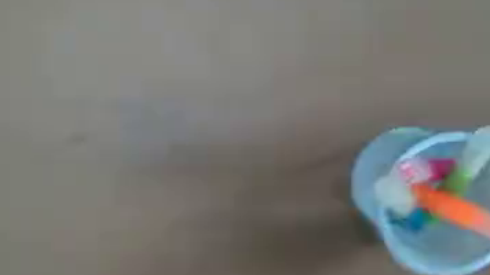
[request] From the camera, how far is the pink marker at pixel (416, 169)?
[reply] around 317 mm
